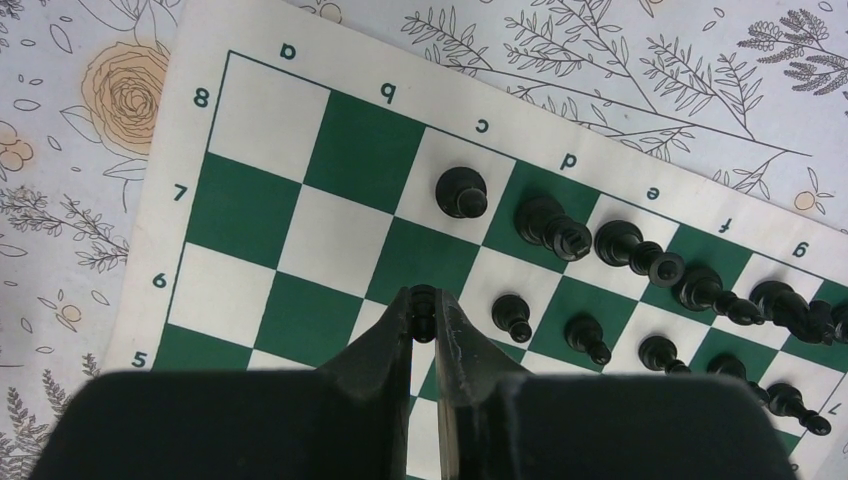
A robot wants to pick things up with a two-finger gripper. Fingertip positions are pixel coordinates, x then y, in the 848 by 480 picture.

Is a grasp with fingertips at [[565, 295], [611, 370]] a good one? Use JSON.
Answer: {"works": true}

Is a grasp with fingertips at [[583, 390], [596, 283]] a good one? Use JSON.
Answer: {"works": true}

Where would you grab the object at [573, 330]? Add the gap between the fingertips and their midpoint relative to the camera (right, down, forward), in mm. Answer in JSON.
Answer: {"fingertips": [[558, 350], [608, 317]], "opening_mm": 25, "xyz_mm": [65, 38, 182]}

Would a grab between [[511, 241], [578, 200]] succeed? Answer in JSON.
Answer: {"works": true}

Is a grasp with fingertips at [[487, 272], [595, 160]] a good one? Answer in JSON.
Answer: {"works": true}

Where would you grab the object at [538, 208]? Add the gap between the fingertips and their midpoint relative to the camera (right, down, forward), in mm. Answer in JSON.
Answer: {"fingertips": [[509, 273], [588, 176]], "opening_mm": 47, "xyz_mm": [46, -7, 165]}

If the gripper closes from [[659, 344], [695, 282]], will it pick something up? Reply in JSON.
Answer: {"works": false, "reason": "misses"}

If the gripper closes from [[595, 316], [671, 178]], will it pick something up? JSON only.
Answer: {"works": true}

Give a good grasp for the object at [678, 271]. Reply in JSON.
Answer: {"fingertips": [[604, 286], [652, 209]]}

